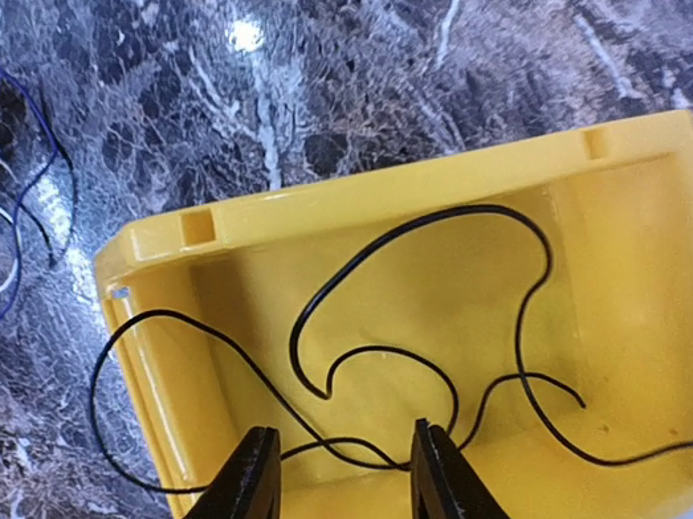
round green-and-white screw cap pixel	not in frame
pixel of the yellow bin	(622, 242)
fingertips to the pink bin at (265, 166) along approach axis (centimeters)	not in this picture
